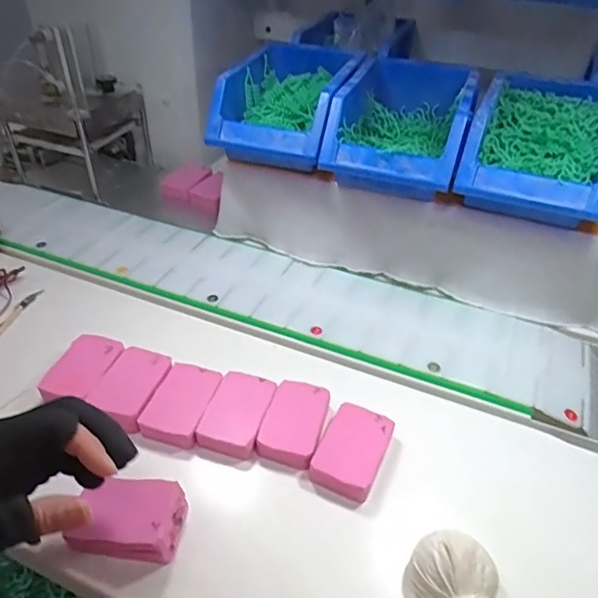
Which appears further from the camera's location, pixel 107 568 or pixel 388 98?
pixel 388 98

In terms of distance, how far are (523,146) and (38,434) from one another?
0.458m

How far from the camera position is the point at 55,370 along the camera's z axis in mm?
417

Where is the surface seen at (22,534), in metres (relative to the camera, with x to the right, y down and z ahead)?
(-0.140, 0.119, 0.242)

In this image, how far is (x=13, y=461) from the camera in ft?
0.827

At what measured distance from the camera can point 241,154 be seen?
21.65 inches

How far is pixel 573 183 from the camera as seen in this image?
443 mm

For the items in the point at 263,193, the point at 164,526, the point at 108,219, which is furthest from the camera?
the point at 108,219

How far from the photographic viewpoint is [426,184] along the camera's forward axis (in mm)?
472

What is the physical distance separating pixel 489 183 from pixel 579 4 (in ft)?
0.790

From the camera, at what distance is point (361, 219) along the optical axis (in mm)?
543

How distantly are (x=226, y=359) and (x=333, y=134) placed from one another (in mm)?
242

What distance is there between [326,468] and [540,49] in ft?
2.230

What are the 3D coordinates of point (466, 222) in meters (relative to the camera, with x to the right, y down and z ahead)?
(0.164, -0.075, 0.508)

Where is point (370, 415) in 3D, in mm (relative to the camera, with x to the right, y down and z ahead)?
(57, 92, 398)

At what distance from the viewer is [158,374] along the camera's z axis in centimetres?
42.2

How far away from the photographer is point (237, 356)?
1.655ft

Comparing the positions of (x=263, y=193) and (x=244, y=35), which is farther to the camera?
(x=244, y=35)

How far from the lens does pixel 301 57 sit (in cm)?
64.9

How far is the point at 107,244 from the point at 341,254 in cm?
28.0

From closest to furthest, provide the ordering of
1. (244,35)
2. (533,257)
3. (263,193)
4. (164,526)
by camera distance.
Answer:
(164,526) → (533,257) → (263,193) → (244,35)

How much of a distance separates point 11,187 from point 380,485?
2.130 ft

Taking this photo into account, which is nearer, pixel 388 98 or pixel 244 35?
pixel 388 98
